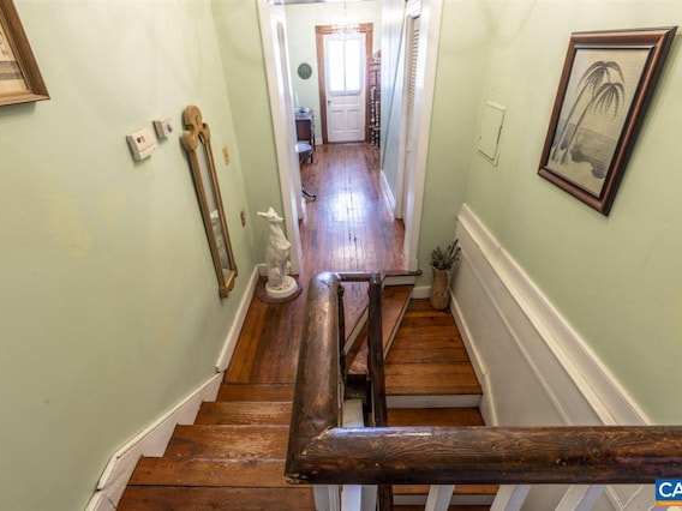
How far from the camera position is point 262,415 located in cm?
182

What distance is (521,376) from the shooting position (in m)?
1.75

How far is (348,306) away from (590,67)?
1.96 m

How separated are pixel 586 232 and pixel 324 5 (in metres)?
6.74

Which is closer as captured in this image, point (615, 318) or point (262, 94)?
point (615, 318)

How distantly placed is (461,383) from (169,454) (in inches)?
67.3

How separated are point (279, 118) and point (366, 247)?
149 cm

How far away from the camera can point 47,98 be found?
2.99 feet

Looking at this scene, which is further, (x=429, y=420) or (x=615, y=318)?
(x=429, y=420)

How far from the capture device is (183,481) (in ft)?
4.06

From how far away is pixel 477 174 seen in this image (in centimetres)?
234

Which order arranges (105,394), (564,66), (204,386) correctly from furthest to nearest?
(204,386)
(564,66)
(105,394)

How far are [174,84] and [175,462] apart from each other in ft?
5.46

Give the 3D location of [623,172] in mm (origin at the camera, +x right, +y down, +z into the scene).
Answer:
(921, -272, 1145)

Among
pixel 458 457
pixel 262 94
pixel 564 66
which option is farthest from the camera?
pixel 262 94

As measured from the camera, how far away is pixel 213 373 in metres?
2.12

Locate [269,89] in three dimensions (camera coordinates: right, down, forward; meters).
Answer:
(-0.49, -1.14, 2.37)

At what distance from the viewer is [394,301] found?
279 cm

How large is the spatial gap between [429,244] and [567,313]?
1402 millimetres

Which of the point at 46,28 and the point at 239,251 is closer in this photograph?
the point at 46,28

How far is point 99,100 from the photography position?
3.71 feet

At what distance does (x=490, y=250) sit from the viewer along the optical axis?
7.06 ft

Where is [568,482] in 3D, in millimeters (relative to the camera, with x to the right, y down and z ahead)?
(296, 297, 457)
